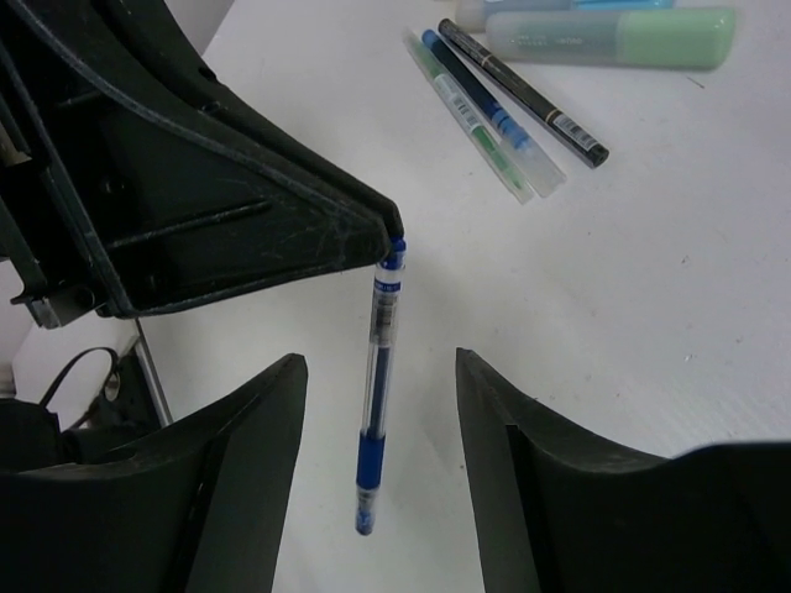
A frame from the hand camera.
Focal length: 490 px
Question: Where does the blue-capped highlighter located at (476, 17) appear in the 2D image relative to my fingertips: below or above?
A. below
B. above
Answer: B

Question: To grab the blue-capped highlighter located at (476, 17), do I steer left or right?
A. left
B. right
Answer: B

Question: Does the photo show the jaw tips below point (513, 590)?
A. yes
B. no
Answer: B

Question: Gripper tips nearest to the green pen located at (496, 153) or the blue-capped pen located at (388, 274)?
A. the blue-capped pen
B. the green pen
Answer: A

